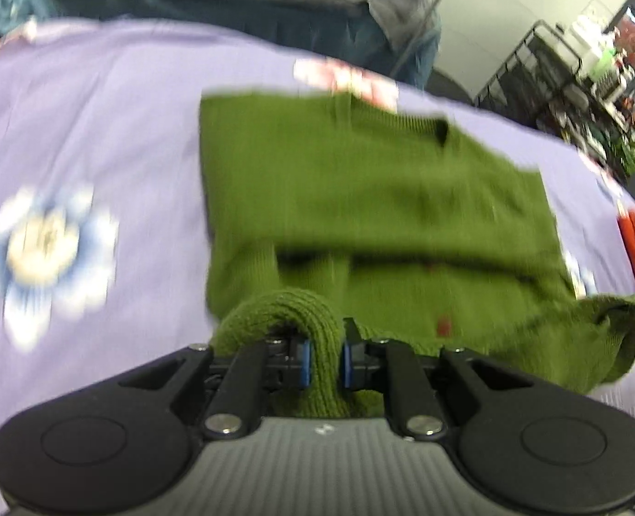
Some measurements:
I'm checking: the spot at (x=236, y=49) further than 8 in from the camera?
Yes
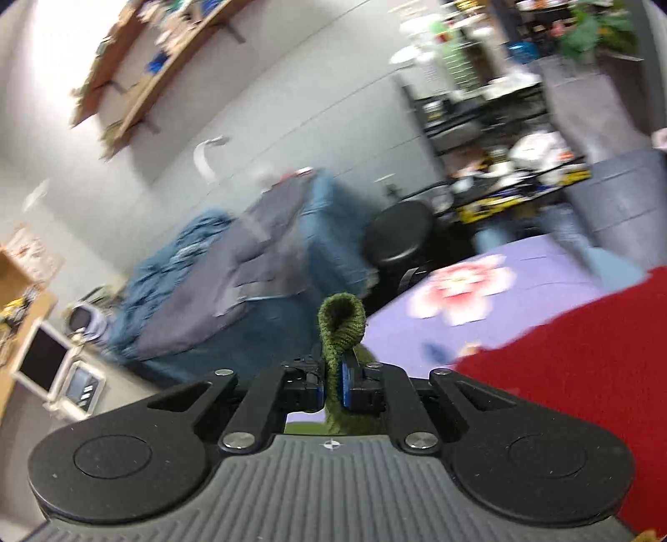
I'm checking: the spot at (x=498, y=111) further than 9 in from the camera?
Yes
